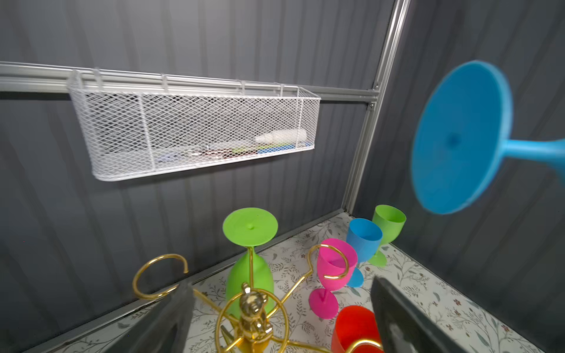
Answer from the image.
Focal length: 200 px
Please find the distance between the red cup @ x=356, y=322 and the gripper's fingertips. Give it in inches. About 13.5 in
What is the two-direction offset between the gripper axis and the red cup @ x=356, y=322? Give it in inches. 5.2 in to the right; 11.2 in down
